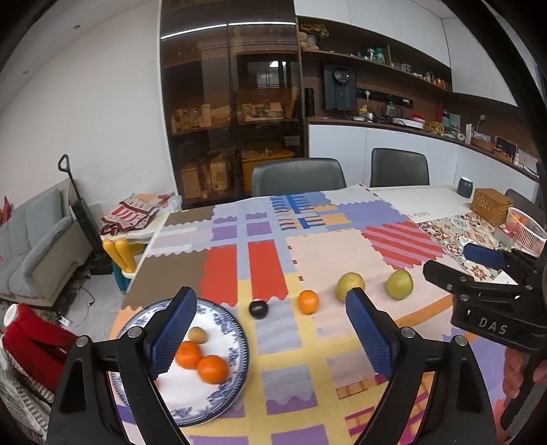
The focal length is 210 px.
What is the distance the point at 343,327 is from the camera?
27.5 centimetres

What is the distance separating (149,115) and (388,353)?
174.9 centimetres

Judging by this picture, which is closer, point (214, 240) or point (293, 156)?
point (214, 240)

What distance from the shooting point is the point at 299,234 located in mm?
503

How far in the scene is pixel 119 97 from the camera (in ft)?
3.436

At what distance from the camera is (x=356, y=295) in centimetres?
10.1

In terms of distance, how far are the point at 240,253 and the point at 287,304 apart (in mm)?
171

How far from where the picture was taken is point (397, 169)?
882mm

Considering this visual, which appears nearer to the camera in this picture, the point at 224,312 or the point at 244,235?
the point at 224,312

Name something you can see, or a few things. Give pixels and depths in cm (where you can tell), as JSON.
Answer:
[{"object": "small brown fruit", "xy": [198, 334], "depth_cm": 25.5}, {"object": "dark cup", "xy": [465, 188]}, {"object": "blue-and-white plate", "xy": [236, 345], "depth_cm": 25.2}, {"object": "wicker box", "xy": [490, 206]}]

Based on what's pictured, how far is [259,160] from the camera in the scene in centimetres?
126.0

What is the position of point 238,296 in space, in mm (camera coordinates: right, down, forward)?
(-56, 108, 346)

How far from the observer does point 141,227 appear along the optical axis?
3.646ft

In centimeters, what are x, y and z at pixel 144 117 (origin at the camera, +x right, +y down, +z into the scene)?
(-95.0, -86.7, 119.6)

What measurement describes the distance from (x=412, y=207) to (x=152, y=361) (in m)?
0.773

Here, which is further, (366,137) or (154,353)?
(366,137)

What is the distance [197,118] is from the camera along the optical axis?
3.711 ft

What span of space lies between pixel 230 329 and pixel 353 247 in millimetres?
311
